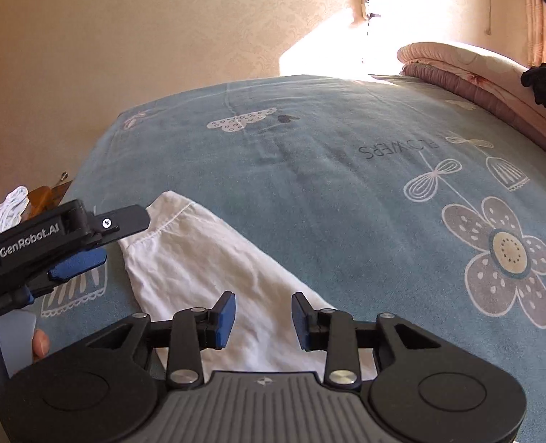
Could you estimate how far point (112, 91) is from the camera?
A: 19.3 inches B: 41.9 inches C: 8.9 inches D: 4.1 inches
B
How much farther off is point (196, 119) than point (406, 259)?
A: 20.4 inches B: 11.4 inches
B
camera to point (361, 90) distance pls
A: 45.8 inches B: 11.2 inches C: 22.7 inches D: 5.6 inches
C
Could you tell me how far apart point (209, 109) and point (439, 152) really are?
A: 17.9 inches B: 8.9 inches
A
Is the distance from the camera to point (209, 109) smaller than the distance from the camera to point (383, 298)?
A: No B: Yes
A
How far is point (361, 90) to point (196, 119)?
A: 15.5 inches B: 7.3 inches
A
